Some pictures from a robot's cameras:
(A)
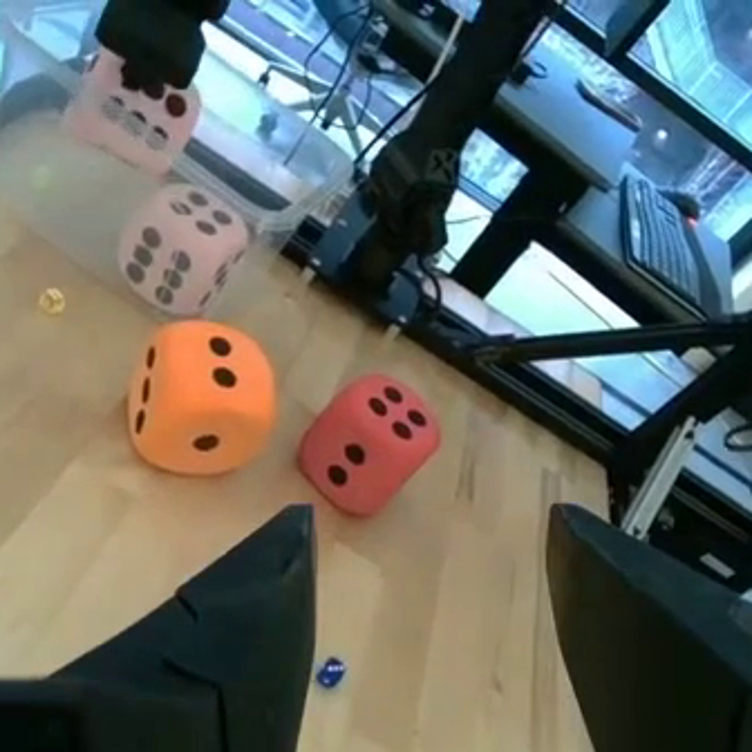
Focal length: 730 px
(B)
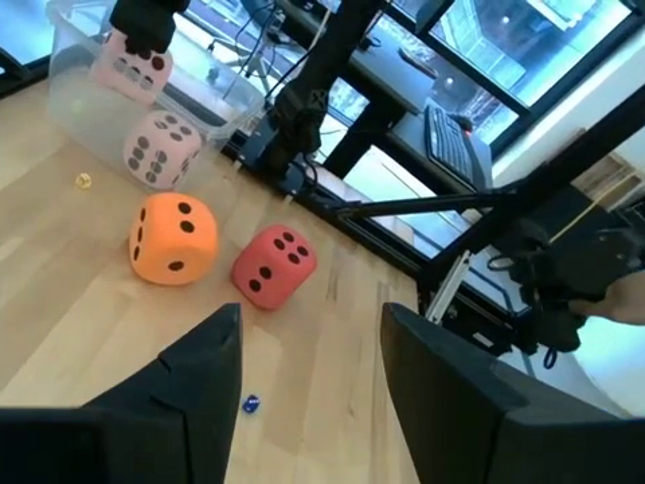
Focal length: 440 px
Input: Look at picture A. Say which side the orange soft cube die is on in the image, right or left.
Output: Left
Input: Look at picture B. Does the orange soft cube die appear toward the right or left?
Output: Left
